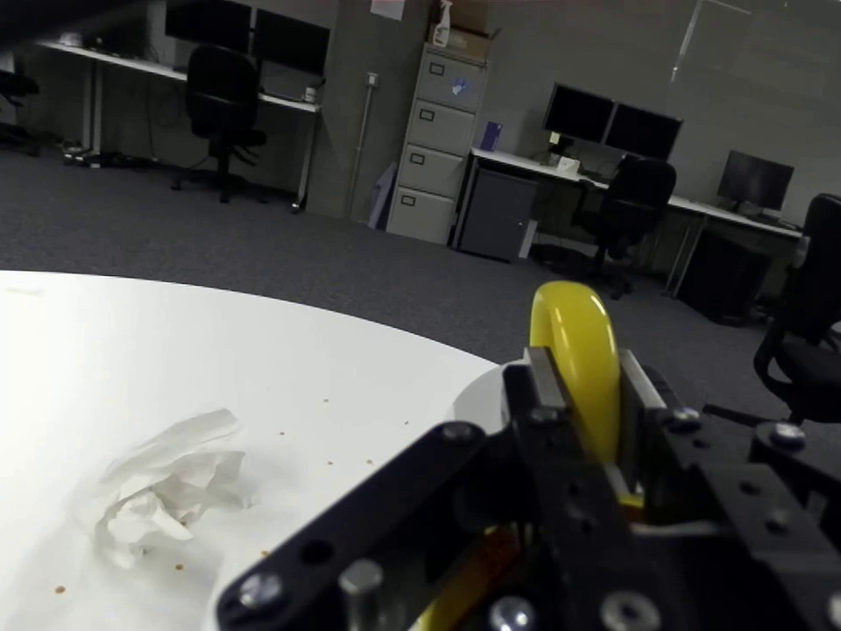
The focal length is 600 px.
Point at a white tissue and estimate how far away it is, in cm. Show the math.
Position in the image: (175, 476)
Opposite edges: (141, 445), (189, 523)
Apparent span = √((189 - 141)² + (523 - 445)²) = 92 px
Actual span ≈ 6.1 cm
Depth = focal length · actual span / apparent span = 600 · 6.1 / 92 = 39.8 cm
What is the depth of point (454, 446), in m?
0.114
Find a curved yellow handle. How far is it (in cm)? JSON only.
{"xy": [572, 329], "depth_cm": 15.7}
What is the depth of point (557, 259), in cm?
476.8
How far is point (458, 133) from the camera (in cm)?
419.9
